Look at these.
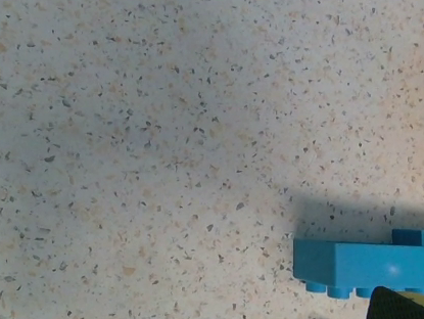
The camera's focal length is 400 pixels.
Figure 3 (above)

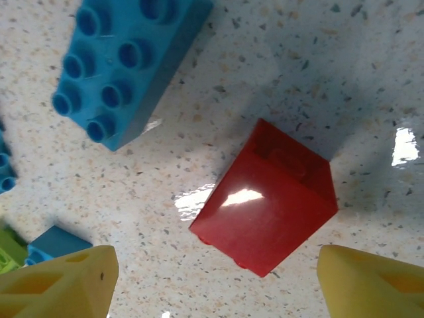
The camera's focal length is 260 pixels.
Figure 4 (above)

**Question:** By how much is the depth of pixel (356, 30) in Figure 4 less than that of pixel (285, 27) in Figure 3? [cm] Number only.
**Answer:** 14.4

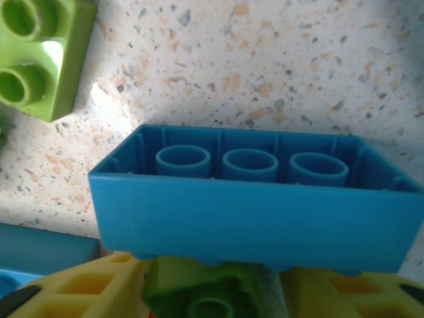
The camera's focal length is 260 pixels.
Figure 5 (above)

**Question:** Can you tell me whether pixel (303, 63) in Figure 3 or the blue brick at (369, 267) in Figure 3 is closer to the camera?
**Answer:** blue brick at (369, 267) in Figure 3

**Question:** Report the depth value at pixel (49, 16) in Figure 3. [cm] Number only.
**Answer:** 17.3

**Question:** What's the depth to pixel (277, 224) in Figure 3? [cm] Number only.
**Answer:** 20.3

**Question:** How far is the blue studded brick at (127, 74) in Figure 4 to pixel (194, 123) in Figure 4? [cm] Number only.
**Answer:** 3.3

